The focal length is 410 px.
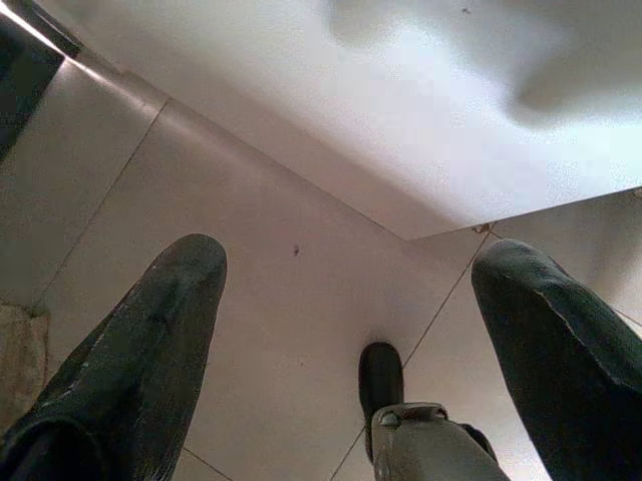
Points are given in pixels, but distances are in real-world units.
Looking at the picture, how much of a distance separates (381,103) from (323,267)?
1.554 ft

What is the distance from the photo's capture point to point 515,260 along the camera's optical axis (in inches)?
3.52

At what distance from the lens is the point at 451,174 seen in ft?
0.825

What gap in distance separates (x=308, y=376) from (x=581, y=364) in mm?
629

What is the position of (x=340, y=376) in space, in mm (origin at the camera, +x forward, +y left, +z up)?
(656, -29, -219)

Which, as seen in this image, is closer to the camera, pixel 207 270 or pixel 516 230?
pixel 207 270

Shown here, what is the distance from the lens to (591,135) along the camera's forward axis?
0.136m

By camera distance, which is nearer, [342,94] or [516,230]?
[342,94]

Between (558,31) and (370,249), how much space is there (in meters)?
0.562

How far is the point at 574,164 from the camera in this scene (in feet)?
0.521

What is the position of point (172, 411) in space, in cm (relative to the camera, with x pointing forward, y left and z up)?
(7.0, 2.6, -3.0)

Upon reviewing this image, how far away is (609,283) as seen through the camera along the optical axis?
0.642 meters

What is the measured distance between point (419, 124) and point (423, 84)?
4.1 cm

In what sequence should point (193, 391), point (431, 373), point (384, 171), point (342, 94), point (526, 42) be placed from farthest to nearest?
point (431, 373) > point (384, 171) > point (342, 94) > point (526, 42) > point (193, 391)

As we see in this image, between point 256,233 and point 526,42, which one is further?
point 256,233

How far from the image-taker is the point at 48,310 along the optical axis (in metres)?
0.704

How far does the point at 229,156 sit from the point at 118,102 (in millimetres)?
223

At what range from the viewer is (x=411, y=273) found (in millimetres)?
657

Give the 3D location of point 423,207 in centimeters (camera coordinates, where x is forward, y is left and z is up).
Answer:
(36.1, -8.9, 2.7)

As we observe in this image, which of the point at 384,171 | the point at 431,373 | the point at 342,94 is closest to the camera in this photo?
the point at 342,94

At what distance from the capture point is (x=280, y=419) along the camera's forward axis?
2.158ft

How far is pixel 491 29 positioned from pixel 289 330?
0.593m

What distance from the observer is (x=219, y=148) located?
694 millimetres
